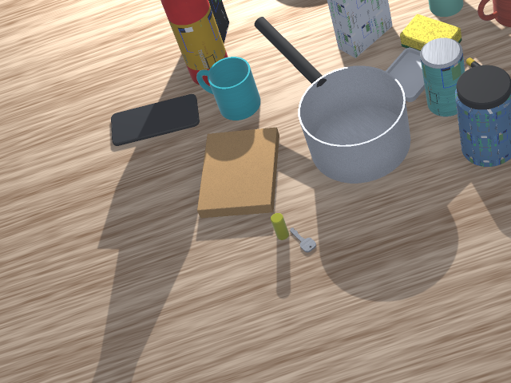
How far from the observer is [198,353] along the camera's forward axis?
1557 millimetres

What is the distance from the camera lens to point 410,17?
6.188ft

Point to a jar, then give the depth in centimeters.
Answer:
(485, 115), 154.4 centimeters

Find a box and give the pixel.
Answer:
[239, 173]

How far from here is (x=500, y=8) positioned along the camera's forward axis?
1.795m

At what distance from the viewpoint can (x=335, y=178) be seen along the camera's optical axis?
1.691 m

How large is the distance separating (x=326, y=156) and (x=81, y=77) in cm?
57.7

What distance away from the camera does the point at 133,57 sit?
199.0 centimetres

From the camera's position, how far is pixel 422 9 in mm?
1891

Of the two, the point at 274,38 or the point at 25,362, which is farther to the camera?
the point at 274,38

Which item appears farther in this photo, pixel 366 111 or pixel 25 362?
pixel 366 111

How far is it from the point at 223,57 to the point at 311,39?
167 mm

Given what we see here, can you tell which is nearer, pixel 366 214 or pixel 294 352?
pixel 294 352

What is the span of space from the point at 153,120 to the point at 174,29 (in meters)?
0.168

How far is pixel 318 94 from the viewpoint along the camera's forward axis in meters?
1.727

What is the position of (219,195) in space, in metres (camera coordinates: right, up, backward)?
(-0.059, -0.006, -1.705)

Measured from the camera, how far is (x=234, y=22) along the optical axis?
1.985 meters

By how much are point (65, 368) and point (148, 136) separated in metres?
0.453

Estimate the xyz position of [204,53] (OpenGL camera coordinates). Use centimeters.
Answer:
(-8.8, 23.9, -183.7)
